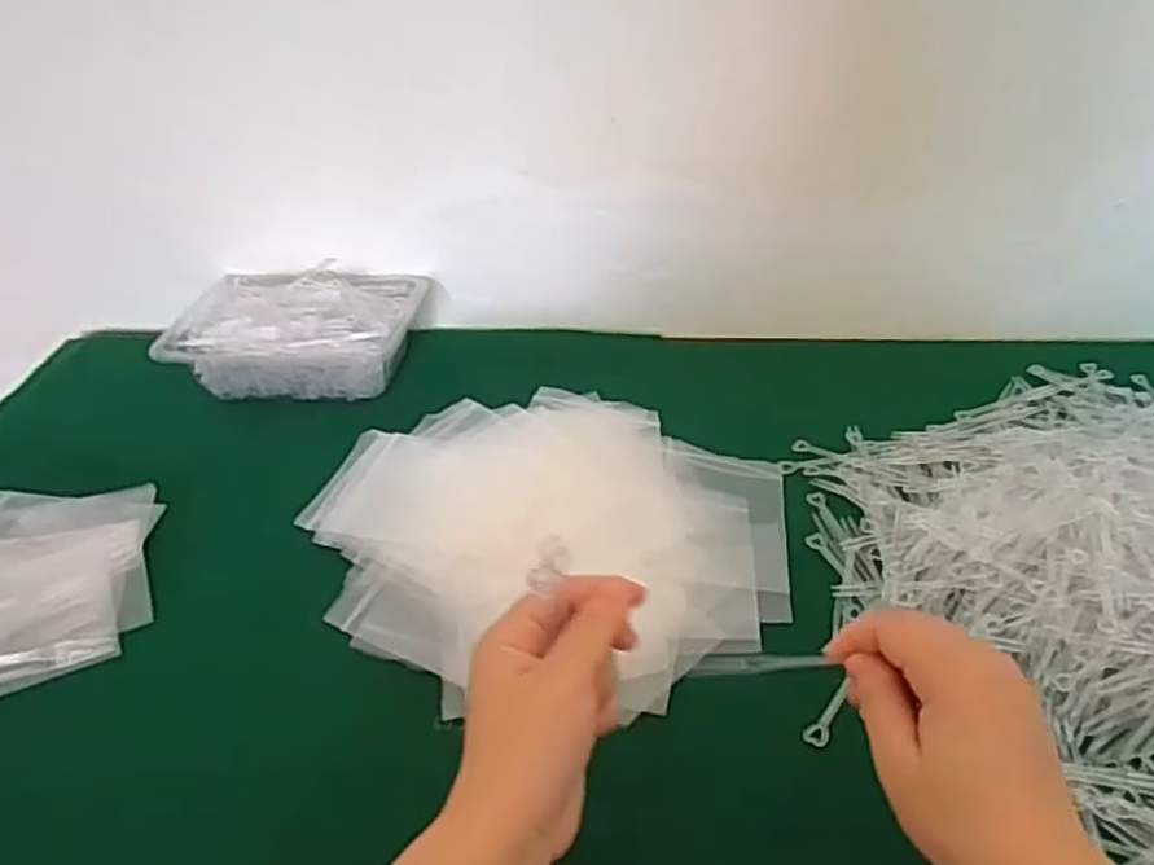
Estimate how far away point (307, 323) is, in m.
0.699
